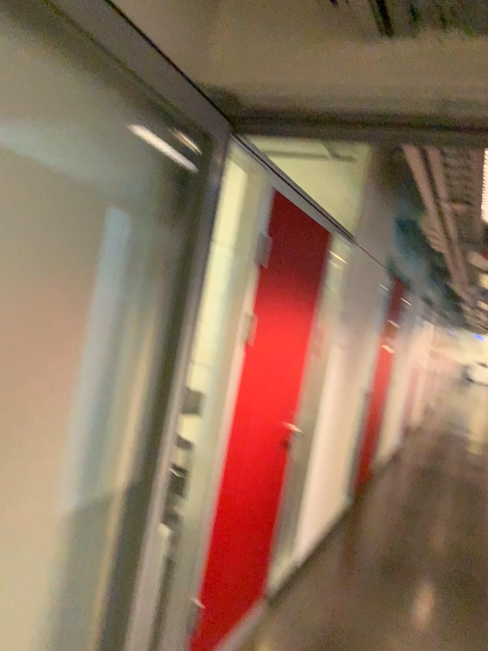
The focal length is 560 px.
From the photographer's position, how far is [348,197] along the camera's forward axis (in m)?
3.64

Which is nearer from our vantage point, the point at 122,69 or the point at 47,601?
the point at 122,69

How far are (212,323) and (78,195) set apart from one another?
93 cm

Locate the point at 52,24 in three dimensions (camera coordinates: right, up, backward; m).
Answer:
(-0.35, 0.55, -1.02)

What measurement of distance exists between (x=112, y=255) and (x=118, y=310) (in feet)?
0.49

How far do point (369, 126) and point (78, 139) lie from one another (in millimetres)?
705

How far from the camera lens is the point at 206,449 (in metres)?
2.17

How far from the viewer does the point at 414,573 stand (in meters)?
3.77

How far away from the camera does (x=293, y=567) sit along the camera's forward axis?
3527mm

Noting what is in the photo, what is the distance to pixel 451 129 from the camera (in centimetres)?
134

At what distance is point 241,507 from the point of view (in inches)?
107

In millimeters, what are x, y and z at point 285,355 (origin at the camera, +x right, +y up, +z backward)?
(222, -157, -2974)

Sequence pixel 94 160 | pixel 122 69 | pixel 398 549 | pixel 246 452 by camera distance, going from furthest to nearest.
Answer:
pixel 398 549 > pixel 246 452 > pixel 94 160 > pixel 122 69

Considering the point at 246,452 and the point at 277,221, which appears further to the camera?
the point at 246,452

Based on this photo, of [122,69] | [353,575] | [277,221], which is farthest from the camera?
[353,575]

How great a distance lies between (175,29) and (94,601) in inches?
61.0

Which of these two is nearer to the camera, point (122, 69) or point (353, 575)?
point (122, 69)

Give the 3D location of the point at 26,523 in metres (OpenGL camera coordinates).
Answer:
(-0.48, -0.44, -1.23)

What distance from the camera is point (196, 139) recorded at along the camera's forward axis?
1.37 metres

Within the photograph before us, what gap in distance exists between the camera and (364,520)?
15.0ft

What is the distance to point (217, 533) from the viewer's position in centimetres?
251

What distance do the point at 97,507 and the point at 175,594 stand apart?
0.92m

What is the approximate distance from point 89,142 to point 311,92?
0.56 metres
